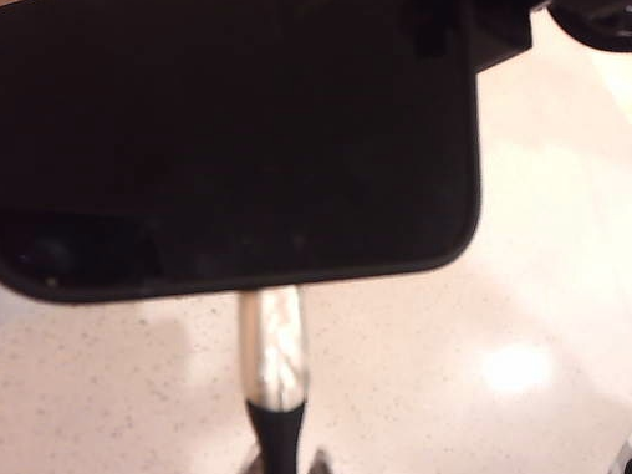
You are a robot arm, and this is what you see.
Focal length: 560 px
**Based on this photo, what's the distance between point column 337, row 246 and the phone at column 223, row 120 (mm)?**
Straight line: 25 mm.

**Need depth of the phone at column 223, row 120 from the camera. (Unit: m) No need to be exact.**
I'd say 0.08 m.

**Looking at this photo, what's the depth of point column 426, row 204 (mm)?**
Approximately 91 mm.

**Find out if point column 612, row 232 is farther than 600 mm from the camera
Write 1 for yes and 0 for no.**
0

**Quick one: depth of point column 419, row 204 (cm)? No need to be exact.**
9 cm.

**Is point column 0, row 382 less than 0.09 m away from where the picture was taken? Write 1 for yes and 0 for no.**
0

